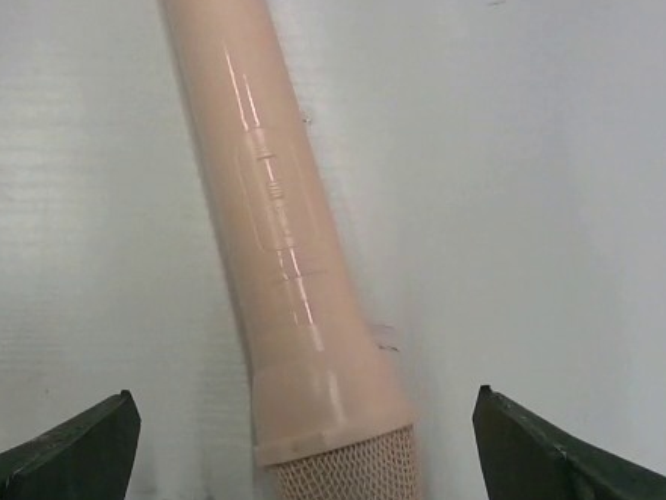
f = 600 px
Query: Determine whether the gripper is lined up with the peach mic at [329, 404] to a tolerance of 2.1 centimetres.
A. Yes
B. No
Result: A.
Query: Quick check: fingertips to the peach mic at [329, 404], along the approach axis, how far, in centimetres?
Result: 0.6 centimetres
